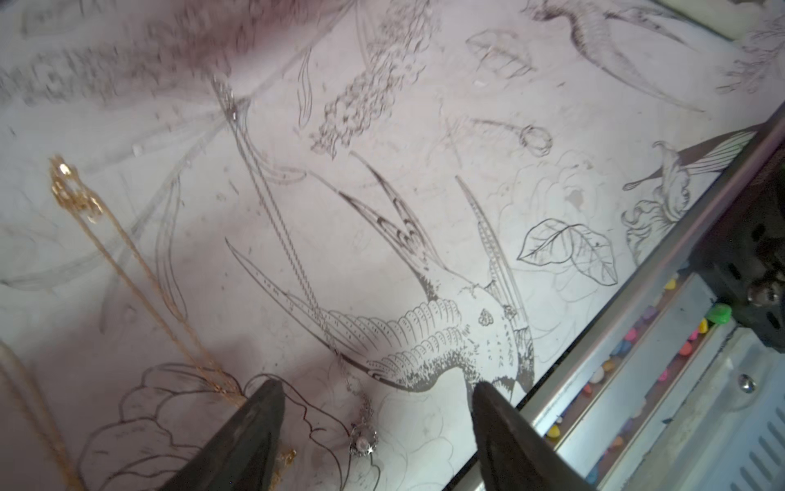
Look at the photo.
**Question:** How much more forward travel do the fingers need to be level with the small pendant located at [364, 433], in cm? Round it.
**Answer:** 2 cm.

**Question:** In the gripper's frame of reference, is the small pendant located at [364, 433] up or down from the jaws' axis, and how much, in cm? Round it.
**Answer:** 5 cm down.

